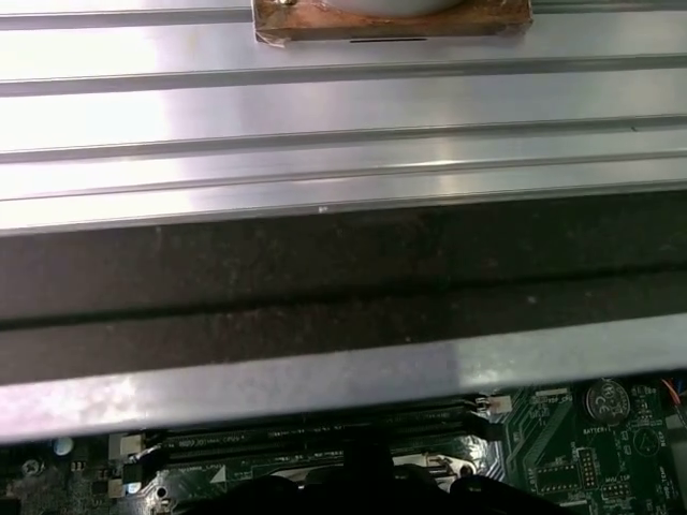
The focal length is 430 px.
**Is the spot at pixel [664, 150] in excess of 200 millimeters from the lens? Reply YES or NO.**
YES.

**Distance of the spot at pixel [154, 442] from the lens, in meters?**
About 0.165 meters.

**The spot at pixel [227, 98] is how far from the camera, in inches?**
About 9.0 inches.

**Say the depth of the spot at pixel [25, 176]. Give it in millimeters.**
About 214 millimeters.

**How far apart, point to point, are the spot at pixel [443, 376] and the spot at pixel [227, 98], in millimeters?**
About 225 millimeters.

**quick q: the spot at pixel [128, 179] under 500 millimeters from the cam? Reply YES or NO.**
YES.

